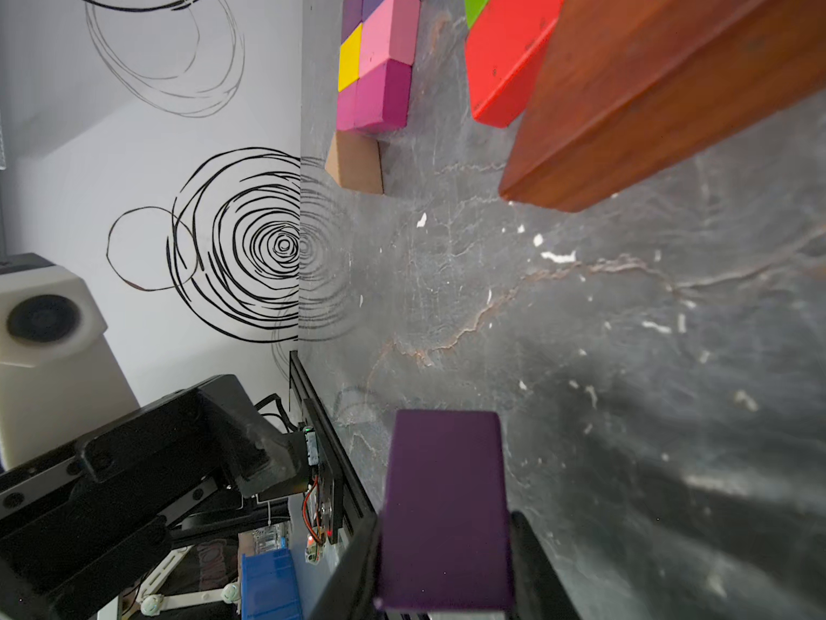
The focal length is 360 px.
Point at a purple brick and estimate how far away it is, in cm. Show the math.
Position in the image: (445, 554)
Edge pixels: (383, 510), (507, 513)
Apparent size = sqrt((507 - 383)^2 + (513 - 510)^2) = 124 px
Physical size: about 2.9 cm
Distance = focal length * physical size / apparent size = 360 * 2.9 / 124 = 8.4 cm
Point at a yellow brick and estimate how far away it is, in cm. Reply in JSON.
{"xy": [352, 48], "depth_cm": 25.4}
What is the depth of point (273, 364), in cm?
67.9
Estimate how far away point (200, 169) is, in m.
0.580
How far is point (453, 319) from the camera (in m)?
0.163
